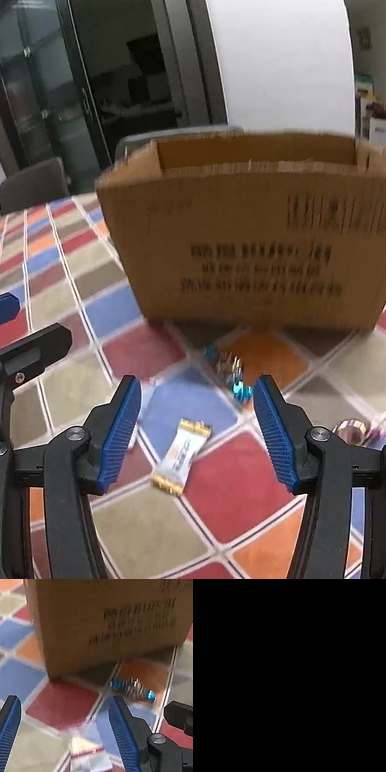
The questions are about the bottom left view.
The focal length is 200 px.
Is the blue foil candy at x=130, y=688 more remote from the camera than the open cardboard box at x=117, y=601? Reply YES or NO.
YES.
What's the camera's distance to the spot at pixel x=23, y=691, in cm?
24.4 centimetres.
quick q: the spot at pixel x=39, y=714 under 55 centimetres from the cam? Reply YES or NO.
YES.
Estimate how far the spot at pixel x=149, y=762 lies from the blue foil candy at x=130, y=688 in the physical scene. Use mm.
171 millimetres.
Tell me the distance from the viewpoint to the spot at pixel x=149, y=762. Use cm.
7.6 centimetres.
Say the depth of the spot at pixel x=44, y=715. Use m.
0.226 metres.
